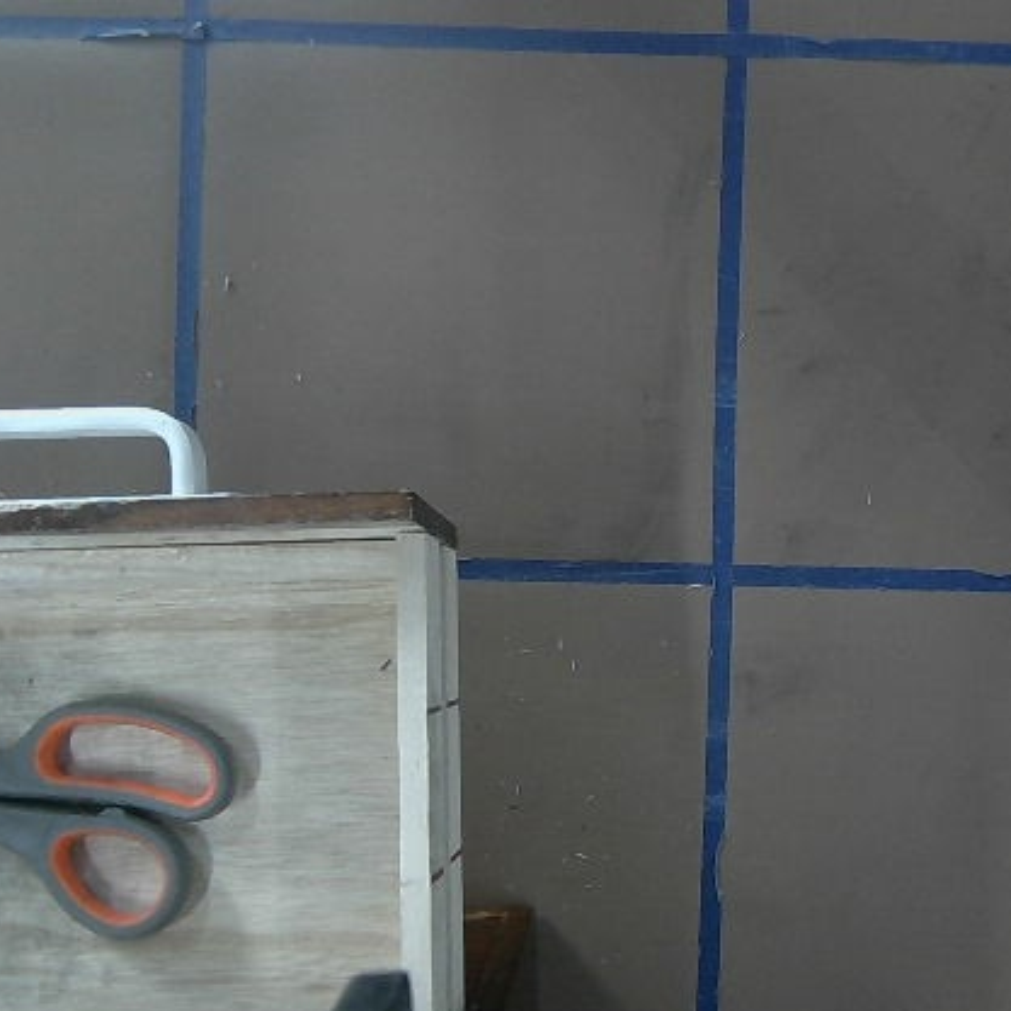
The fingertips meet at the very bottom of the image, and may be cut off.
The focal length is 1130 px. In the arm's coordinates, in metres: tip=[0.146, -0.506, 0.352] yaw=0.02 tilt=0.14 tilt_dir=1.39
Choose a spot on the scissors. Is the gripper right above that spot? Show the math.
Scissors: pixel (73, 818)
Where the gripper would land: (677, 740)
Gap right in the image ≈ -0.207 m
Gap up in the image ≈ -0.008 m
Image right, in the arm's axes = (cos(yaw), sin(yaw)) = (cos(0.02), sin(0.02)) = (1.000, 0.020)
Image up, in the arm's axes = (-sin(yaw), cos(yaw)) = (-0.020, 1.000)
Move = gap right × image right + gap up × image up = -0.207 × (1.000, 0.020) + (-0.008) × (-0.020, 1.000) = (-0.207, -0.012) m
New position = tip + move = (0.146, -0.506) + (-0.207, -0.012) = (-0.061, -0.518) m
Length of the move = √((-0.207)² + (-0.012)²) = 0.207 m
Lined up (within 0.02 m)? 0.207 ≥ 0.02, so no
